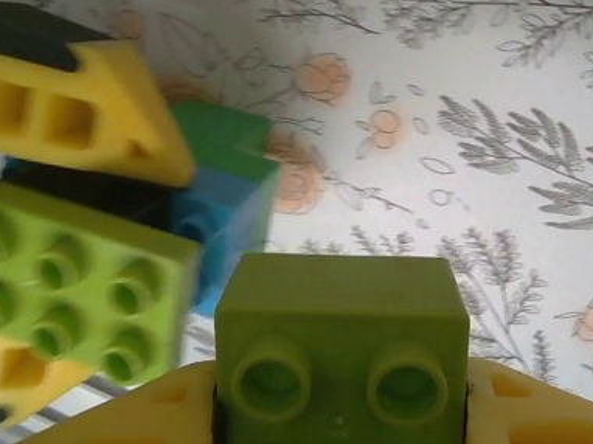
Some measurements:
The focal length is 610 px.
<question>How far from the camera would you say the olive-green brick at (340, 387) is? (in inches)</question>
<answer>About 3.1 in.</answer>
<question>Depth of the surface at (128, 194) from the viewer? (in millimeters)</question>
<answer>About 140 mm.</answer>
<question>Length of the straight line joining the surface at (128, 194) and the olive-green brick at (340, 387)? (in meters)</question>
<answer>About 0.080 m.</answer>
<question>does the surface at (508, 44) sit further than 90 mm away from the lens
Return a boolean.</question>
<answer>True</answer>
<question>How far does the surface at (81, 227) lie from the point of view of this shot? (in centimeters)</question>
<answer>About 12.2 cm.</answer>
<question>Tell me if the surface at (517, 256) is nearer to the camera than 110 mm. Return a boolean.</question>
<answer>False</answer>
